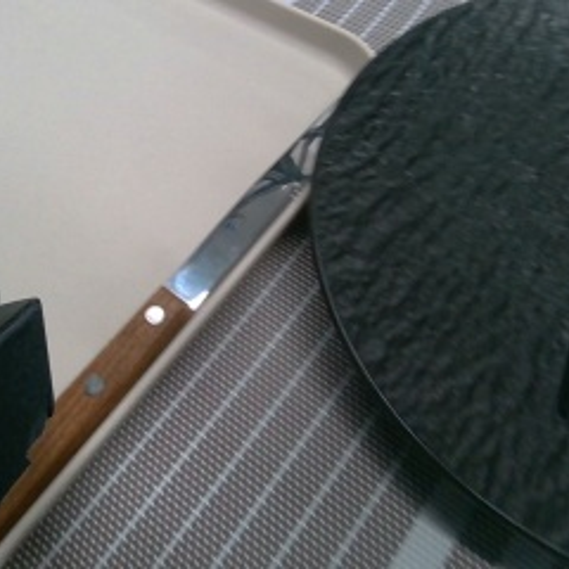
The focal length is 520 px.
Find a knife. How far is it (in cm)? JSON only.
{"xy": [276, 195], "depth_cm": 18.1}
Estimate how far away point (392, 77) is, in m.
0.185
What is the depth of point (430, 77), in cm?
18.8
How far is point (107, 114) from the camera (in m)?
0.212
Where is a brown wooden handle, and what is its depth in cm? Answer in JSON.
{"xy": [91, 397], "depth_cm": 15.0}
